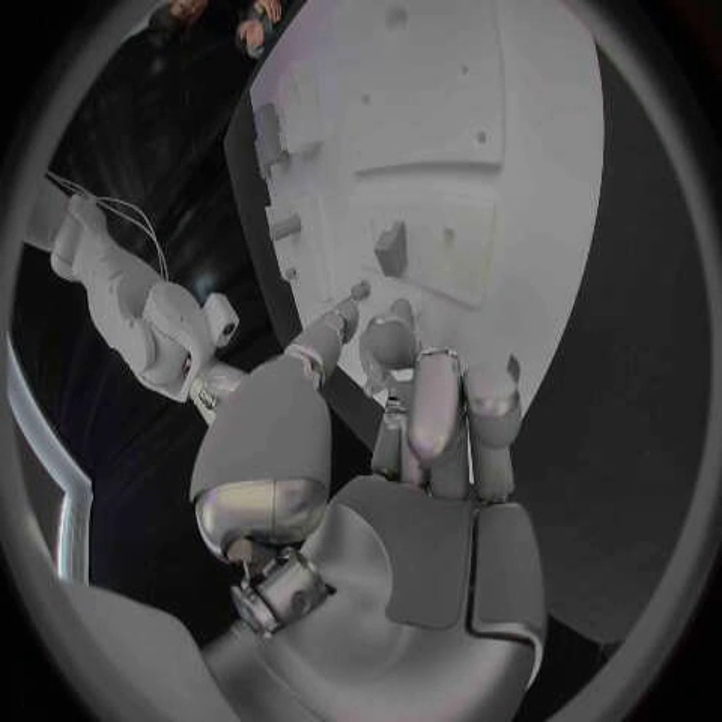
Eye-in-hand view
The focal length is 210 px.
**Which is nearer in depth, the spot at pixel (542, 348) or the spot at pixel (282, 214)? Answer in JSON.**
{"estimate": "spot at pixel (542, 348)"}

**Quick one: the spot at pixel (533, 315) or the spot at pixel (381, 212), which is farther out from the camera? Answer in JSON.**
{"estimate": "spot at pixel (381, 212)"}

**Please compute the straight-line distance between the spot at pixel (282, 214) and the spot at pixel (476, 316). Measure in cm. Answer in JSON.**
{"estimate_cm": 26.1}

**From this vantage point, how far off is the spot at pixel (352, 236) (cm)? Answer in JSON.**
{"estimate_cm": 17.3}

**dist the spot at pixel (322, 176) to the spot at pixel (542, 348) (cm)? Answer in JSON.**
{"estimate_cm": 21.6}

